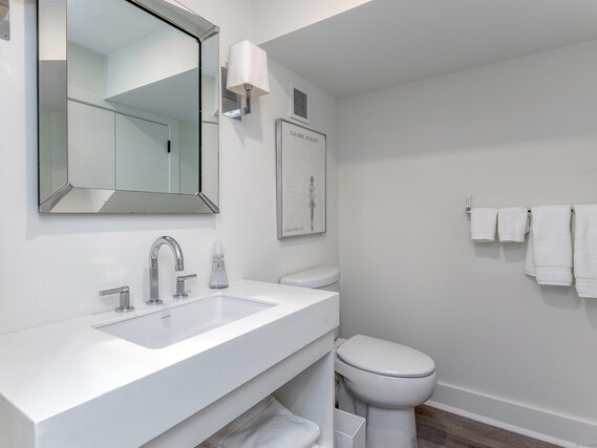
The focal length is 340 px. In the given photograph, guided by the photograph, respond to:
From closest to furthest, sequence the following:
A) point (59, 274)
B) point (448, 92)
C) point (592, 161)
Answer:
point (59, 274) → point (592, 161) → point (448, 92)

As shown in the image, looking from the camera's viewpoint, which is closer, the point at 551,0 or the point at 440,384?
the point at 551,0

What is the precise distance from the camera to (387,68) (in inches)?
75.5

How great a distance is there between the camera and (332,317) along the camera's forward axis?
4.13 feet

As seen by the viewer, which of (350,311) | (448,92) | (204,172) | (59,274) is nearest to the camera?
(59,274)

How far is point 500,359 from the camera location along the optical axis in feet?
6.14

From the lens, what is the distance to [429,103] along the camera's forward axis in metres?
2.07

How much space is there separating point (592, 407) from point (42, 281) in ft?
7.67

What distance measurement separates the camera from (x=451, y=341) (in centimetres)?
201

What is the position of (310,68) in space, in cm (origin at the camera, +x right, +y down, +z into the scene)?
(6, -87, 191)

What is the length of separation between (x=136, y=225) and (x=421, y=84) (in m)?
1.81

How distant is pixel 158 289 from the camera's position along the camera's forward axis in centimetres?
121

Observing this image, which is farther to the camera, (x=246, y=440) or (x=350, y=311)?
(x=350, y=311)

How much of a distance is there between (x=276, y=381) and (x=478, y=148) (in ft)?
5.45

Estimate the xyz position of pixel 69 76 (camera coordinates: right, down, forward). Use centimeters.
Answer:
(-67, -44, 100)

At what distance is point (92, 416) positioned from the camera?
1.82 feet

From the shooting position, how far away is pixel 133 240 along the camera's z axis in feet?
3.81

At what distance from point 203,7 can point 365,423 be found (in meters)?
1.92

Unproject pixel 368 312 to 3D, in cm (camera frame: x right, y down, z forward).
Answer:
(47, 59, 230)

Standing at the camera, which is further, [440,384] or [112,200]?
[440,384]

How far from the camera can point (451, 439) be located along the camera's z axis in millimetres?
1749

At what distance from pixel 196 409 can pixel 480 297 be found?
1.71 m

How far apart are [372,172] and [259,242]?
0.99 m
